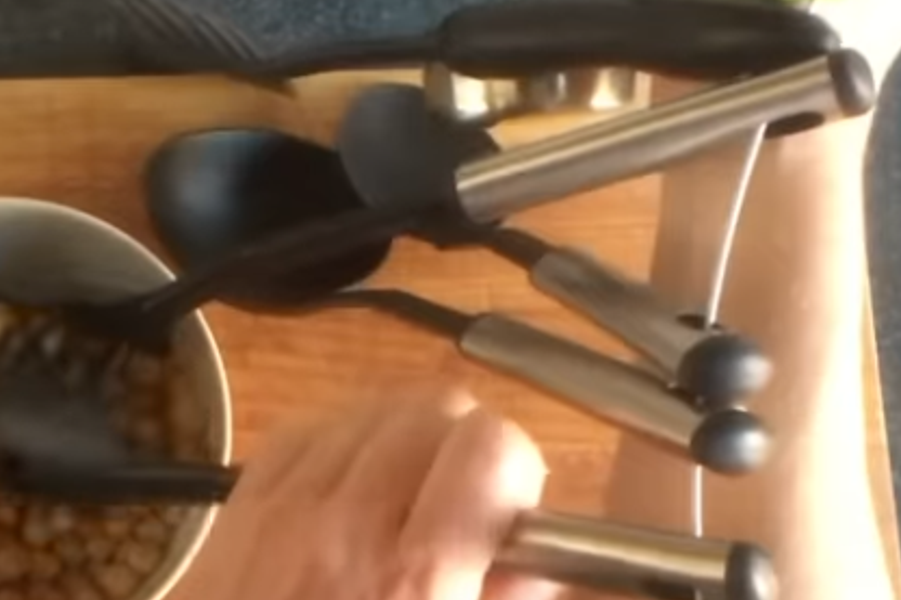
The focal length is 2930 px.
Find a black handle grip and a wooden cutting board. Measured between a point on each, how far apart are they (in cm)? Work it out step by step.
Black handle grip: pixel (633, 37), depth ≈ 85.8 cm
Wooden cutting board: pixel (278, 369), depth ≈ 98.5 cm
Difference across the image ≈ 14.3 cm
Depth difference = 98.5 - 85.8 = 12.7 cm
Distance = sqrt(difference across the image^2 + depth difference^2) = sqrt(14.3^2 + 12.7^2) = 19.1 cm
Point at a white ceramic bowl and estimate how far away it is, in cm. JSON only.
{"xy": [35, 271], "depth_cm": 97.7}
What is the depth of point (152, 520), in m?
0.947
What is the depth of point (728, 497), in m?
0.891
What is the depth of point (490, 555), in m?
0.773
